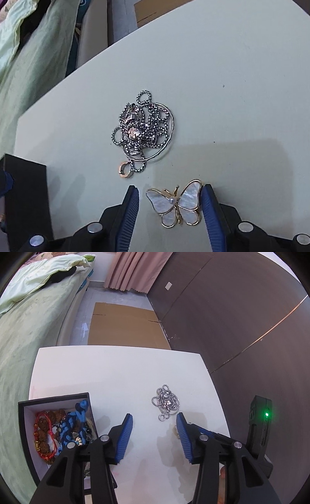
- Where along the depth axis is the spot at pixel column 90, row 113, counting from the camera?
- 21.1 cm.
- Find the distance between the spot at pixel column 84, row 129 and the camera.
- 20.7 cm.
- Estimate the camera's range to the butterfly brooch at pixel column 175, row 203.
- 13.0 cm.
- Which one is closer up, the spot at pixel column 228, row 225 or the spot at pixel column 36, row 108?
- The spot at pixel column 228, row 225.
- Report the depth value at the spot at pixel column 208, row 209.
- 9.5 cm.
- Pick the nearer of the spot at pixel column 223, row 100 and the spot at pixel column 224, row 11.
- The spot at pixel column 223, row 100.
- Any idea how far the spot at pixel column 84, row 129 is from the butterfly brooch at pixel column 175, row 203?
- 12.9 cm.
